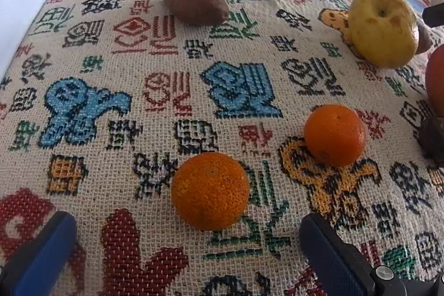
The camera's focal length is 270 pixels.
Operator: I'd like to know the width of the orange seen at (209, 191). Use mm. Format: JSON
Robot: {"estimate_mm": 31}
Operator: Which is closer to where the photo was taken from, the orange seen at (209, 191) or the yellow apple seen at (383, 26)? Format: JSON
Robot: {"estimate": "orange"}
